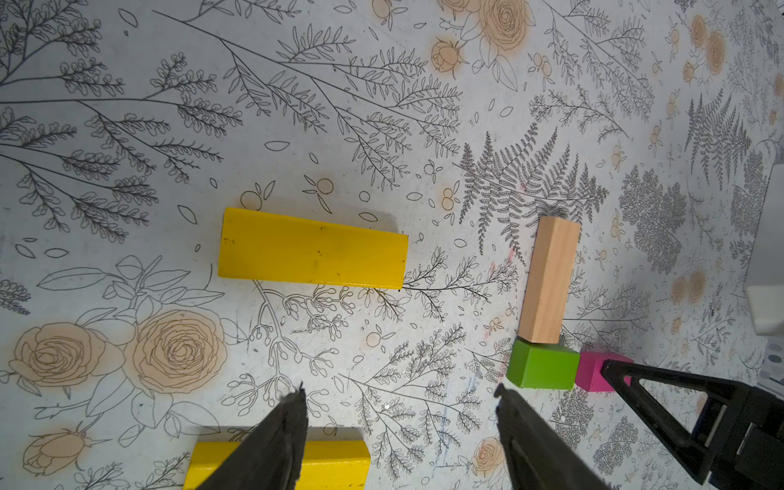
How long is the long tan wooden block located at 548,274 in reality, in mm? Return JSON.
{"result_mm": 87}
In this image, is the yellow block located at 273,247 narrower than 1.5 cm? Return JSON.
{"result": false}
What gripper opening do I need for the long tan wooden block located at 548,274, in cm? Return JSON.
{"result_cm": 3.1}
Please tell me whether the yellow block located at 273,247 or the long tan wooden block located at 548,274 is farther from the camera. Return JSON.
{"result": "long tan wooden block"}
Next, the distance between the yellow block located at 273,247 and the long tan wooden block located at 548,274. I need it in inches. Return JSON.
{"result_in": 7.2}
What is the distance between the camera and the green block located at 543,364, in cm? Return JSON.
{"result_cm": 20.7}
